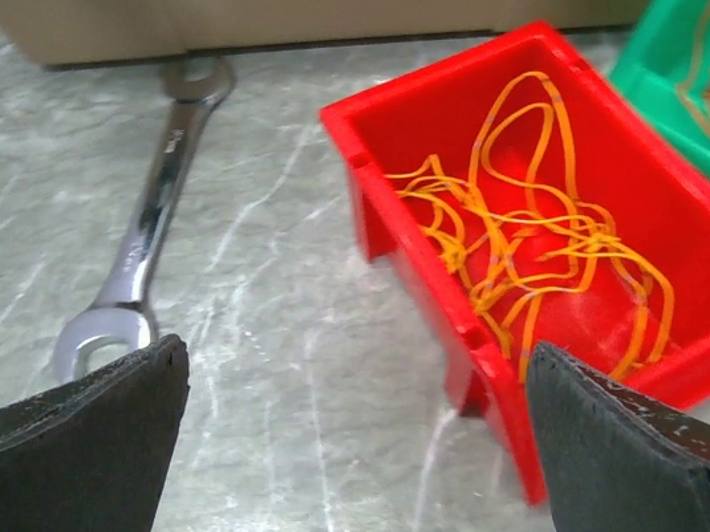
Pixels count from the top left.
Find the depth of pixel (633, 219). Report lengths in metres. Answer: 0.255
How far away does pixel (677, 471) sit from the point where this was shot (metres)? Answer: 0.071
Can you tell how far pixel (397, 396) is from the camera (metres)? Answer: 0.267
Depth to pixel (8, 362), please. Report lengths in metres. Answer: 0.291
please estimate depth for pixel (490, 369)
Report lengths in metres. Answer: 0.191
what is distance of pixel (132, 23) to the camera
Report lengths in metres. Answer: 0.353
